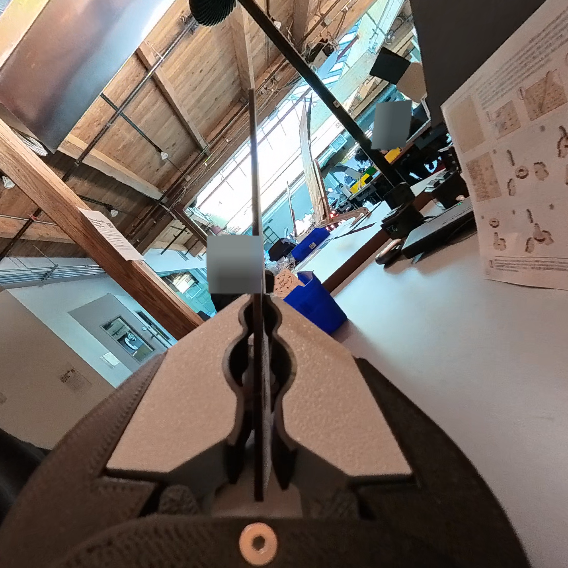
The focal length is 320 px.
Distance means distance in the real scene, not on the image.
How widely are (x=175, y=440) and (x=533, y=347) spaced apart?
24.7 cm

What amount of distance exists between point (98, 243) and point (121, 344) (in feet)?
10.564

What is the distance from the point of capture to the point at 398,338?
0.368 m

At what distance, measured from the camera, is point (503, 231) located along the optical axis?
0.302 meters

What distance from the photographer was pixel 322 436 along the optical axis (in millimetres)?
68

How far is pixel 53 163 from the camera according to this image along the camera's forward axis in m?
3.564

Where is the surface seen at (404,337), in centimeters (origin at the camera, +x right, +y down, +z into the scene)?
(13.2, 6.2, 36.2)

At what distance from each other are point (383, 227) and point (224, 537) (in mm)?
753

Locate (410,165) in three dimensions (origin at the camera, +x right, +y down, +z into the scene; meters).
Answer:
(1.460, -1.345, 4.092)

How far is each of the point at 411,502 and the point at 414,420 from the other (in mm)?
21

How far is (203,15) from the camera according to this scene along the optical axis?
5.253 ft

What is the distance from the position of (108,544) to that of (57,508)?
15 millimetres

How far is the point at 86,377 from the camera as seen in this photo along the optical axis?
12.176 ft

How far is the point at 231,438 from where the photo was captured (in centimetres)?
6.6

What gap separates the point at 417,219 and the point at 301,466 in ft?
2.297

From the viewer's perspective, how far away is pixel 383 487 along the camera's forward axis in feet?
0.194

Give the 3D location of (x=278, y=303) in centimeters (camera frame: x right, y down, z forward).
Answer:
(-0.3, 0.8, 11.9)

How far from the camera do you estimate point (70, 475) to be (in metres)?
0.056
